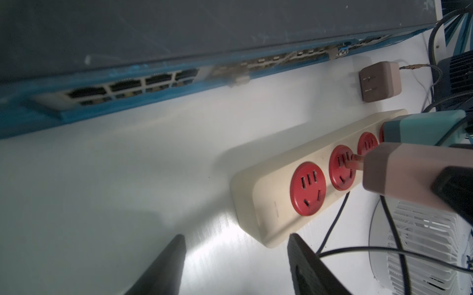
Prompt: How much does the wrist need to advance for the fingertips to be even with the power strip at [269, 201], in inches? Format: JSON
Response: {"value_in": 0.7}

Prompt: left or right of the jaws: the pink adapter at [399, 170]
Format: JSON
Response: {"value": "right"}

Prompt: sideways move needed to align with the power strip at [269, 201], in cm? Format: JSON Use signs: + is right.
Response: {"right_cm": 2.1}

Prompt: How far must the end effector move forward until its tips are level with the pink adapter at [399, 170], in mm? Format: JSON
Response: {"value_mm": 20}

